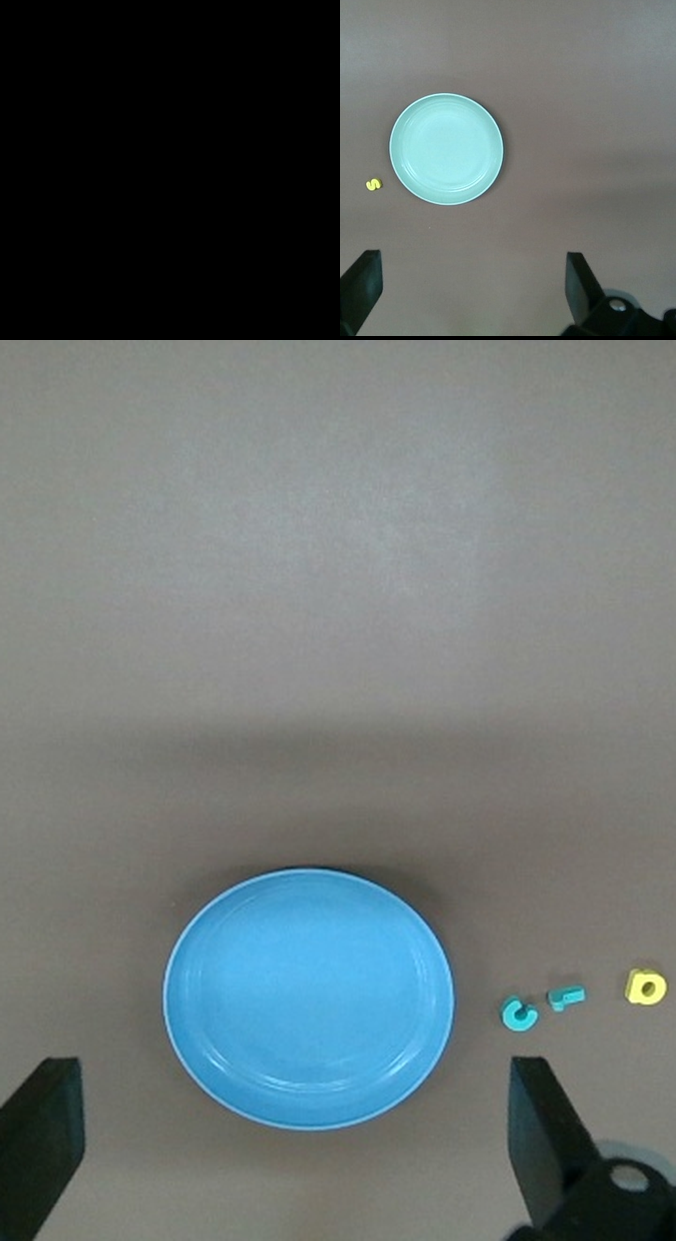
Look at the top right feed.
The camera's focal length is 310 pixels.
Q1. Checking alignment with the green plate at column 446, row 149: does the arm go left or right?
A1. Left, that's it.

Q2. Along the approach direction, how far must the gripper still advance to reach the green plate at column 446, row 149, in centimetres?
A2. 41 cm from the fingertips.

